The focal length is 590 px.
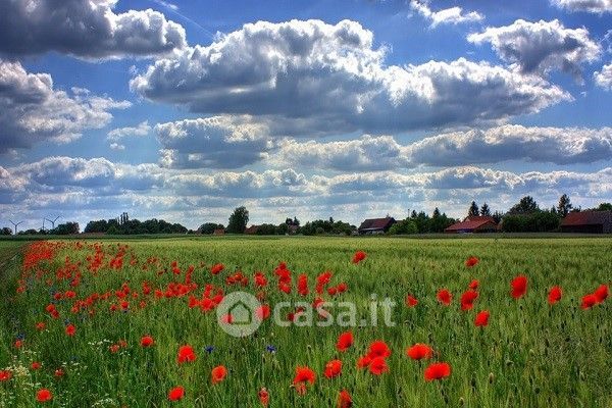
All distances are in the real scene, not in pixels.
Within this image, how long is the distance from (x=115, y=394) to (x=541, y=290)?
476cm

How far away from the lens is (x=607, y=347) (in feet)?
14.7

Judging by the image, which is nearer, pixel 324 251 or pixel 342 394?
pixel 342 394

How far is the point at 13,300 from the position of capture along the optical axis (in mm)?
11688

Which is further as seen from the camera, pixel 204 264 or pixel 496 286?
pixel 204 264

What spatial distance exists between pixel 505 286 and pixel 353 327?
3324 mm

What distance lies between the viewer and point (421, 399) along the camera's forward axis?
3.34m

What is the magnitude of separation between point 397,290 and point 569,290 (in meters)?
2.08

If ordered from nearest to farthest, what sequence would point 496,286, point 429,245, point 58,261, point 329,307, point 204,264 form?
point 329,307, point 496,286, point 204,264, point 58,261, point 429,245

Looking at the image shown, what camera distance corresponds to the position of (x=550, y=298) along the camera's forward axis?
159 inches

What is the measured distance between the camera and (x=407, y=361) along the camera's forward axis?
3.97 meters

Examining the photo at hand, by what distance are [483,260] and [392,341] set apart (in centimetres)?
886

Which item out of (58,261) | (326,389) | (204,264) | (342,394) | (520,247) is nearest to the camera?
(342,394)

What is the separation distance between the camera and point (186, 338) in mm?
5727

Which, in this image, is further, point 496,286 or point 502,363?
point 496,286

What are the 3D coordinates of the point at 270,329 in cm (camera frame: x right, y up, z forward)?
(-32, -114, 535)

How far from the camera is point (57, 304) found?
8.41 metres

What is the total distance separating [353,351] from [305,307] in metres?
1.69

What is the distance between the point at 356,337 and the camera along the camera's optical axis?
4742 millimetres

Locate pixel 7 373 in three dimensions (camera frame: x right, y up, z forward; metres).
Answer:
(-2.23, -1.27, 4.43)

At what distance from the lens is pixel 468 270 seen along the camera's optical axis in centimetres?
991

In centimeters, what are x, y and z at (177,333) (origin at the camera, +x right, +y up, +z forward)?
(-133, -135, 618)

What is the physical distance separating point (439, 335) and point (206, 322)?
2.37 metres
